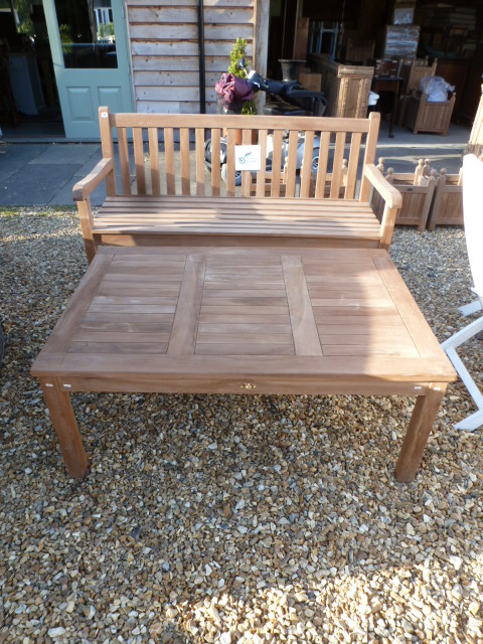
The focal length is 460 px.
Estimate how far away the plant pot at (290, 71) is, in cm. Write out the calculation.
Opposite edges: (278, 61), (305, 61)
Physical size ~ 35.0 cm
Apparent size = 305 - 278 = 27 px
Depth = focal length * physical size / apparent size = 460 * 35.0 / 27 = 596.3 cm
